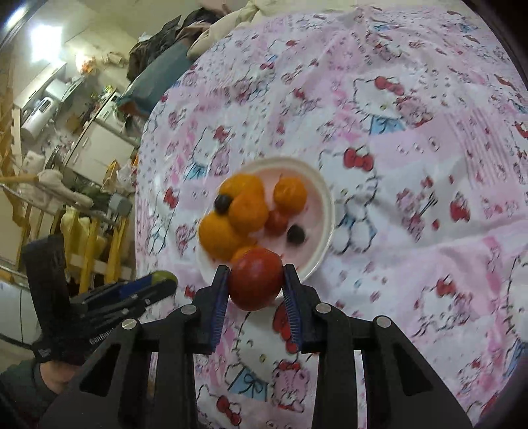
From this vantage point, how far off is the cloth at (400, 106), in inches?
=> 7.6in
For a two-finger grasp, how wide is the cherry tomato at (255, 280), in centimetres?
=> 3.0cm
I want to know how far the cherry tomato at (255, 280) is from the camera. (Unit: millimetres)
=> 106mm
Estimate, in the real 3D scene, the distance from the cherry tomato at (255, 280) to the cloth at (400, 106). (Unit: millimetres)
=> 287mm
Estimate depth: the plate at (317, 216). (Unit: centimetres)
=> 22.2cm
